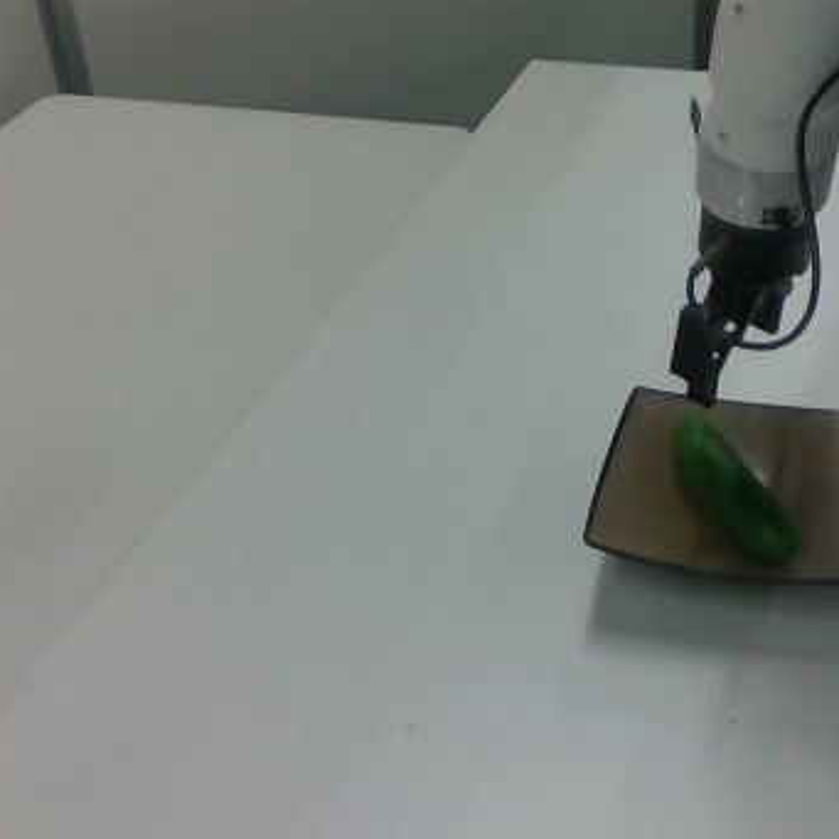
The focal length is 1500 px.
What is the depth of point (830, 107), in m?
0.902
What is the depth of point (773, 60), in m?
0.870
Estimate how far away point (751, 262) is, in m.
0.998
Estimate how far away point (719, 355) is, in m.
1.055
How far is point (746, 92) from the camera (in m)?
0.894
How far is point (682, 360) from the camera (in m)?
1.055
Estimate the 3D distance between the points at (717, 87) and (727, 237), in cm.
11.5
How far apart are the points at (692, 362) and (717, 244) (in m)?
0.091
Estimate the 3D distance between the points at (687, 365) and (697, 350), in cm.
2.2
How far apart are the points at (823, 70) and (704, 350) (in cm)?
21.9
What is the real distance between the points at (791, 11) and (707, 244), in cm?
19.9
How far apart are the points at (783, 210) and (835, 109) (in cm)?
7.1
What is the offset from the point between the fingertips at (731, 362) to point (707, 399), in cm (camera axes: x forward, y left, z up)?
-3.2, 2.4, -2.9
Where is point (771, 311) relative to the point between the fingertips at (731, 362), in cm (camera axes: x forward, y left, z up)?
0.3, -3.0, 3.9
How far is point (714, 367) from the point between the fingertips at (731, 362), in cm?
7.3
